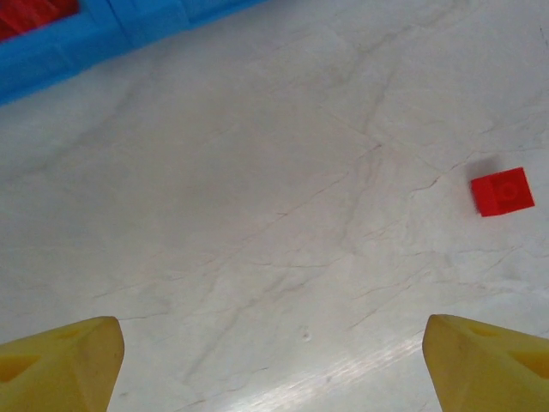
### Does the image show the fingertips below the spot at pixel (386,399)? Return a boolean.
False.

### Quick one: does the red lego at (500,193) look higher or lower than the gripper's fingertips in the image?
In the image, the red lego at (500,193) appears higher than the gripper's fingertips.

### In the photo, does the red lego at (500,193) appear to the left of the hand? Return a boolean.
false

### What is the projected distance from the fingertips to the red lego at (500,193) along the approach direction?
The red lego at (500,193): 16.5 centimetres.

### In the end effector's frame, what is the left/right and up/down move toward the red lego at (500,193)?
The gripper should go 17.6 centimetres to the right and 3.0 centimetres down.

